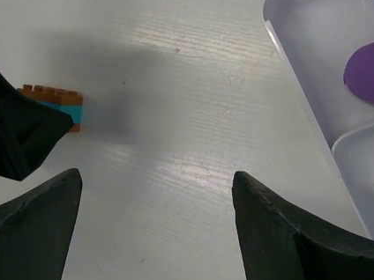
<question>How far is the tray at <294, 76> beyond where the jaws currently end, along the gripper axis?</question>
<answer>The approach depth from the fingertips to the tray at <294, 76> is about 0.095 m.</answer>
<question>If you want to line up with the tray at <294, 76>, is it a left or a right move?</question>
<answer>The tray at <294, 76> lies to the gripper's right.</answer>
